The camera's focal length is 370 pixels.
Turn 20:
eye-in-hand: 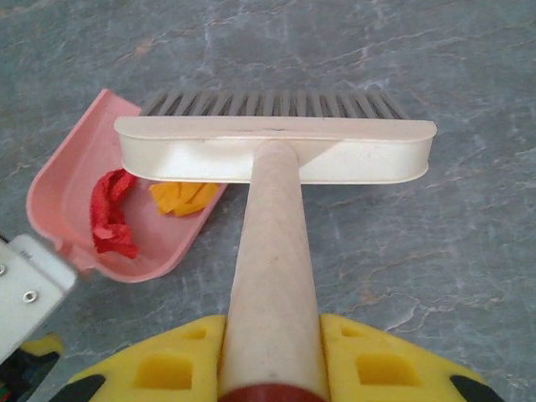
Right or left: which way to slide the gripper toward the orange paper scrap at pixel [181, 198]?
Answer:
left
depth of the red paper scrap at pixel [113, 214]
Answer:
28.9 cm
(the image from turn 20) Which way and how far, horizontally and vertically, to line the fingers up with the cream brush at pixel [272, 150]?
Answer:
0.2 cm left / 1.9 cm up
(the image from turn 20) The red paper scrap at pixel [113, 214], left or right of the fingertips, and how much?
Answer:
12.7 cm left
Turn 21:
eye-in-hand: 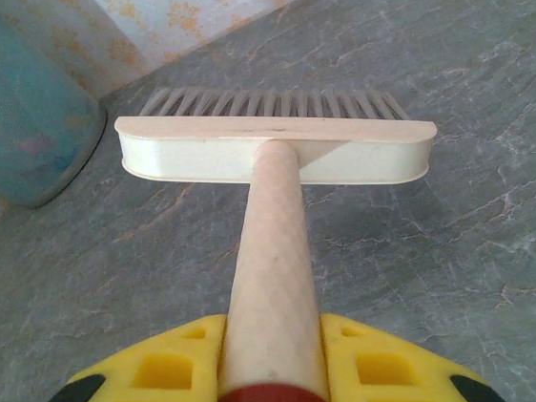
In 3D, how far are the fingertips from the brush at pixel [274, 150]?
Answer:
8.4 cm
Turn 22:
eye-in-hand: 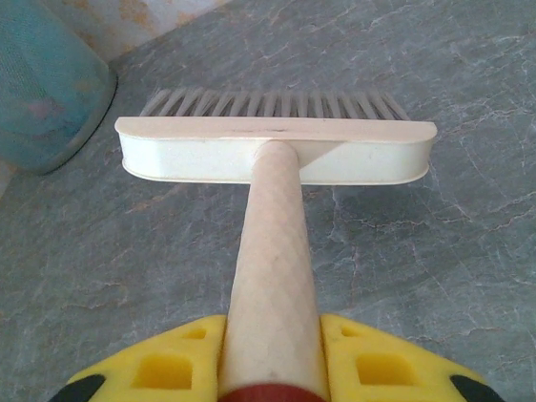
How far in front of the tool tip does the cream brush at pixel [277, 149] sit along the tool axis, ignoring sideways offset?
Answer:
8.3 cm
